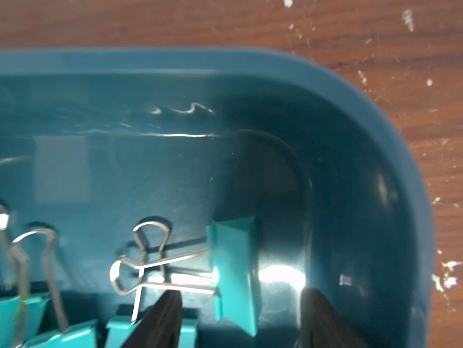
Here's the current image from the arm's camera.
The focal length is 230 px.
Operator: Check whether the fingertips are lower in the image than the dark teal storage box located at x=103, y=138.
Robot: Yes.
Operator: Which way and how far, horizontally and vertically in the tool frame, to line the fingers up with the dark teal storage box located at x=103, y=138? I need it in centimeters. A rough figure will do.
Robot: To line the gripper up with the dark teal storage box located at x=103, y=138 in its own frame, it should move 7 centimeters left and 5 centimeters up.
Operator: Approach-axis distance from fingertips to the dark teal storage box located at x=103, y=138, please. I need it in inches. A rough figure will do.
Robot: Still 2 inches.
